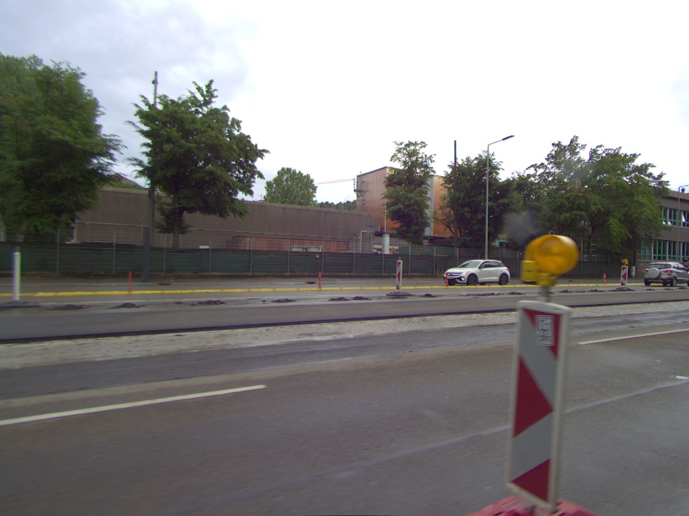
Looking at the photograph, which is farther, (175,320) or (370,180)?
(370,180)

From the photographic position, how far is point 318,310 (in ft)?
34.7

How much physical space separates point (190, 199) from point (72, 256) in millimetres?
6544

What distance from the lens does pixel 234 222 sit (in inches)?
1830

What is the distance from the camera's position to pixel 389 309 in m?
11.0

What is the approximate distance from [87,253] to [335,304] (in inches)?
680

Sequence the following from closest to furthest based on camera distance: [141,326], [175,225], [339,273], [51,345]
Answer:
1. [51,345]
2. [141,326]
3. [175,225]
4. [339,273]

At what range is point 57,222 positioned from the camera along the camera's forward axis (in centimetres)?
2207

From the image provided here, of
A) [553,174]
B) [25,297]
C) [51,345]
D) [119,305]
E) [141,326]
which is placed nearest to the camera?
[51,345]

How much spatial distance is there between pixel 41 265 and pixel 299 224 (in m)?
30.5

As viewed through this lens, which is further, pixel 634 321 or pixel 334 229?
pixel 334 229

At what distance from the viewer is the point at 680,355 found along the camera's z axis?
269 inches

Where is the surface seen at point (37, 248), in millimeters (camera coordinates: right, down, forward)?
(-15400, -440, 21613)

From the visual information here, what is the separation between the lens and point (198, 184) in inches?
1019

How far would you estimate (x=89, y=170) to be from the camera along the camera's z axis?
22.0 metres

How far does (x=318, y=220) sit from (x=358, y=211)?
5.78m

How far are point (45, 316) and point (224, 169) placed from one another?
15873mm

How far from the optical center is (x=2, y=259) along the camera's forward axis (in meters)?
20.9

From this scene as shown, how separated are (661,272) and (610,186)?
17608mm

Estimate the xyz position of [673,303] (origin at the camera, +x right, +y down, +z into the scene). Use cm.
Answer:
(1188, 158, 1503)

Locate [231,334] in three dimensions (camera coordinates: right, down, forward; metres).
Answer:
(-2.12, 1.38, 7.97)

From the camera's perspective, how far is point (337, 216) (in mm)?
52696

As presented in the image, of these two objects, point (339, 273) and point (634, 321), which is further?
point (339, 273)
